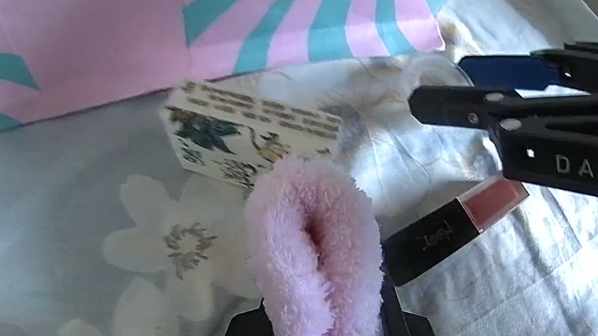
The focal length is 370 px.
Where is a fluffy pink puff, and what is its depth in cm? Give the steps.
Position in the image: (319, 281)
Edge pixels: (267, 315), (381, 299)
Size in pixels = sqrt((381 - 267)^2 + (315 - 299)^2) = 115 px
Real size ≈ 3.1 cm
Distance = focal length * real size / size in pixels = 370 * 3.1 / 115 = 10.0 cm
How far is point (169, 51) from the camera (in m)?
0.157
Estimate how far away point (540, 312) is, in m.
0.179
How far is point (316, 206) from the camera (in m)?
0.103
